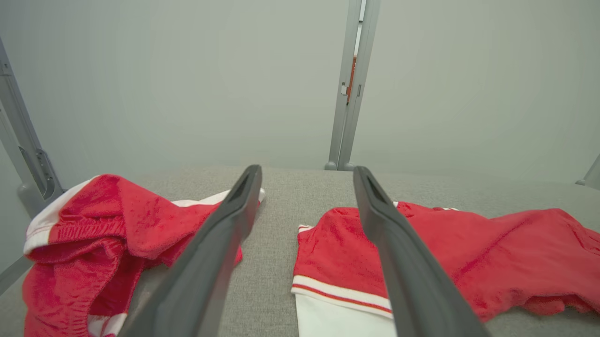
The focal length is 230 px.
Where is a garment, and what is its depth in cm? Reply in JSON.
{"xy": [111, 230], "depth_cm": 19.1}
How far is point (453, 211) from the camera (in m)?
0.30
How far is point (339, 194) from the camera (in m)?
0.38
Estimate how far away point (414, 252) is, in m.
0.06
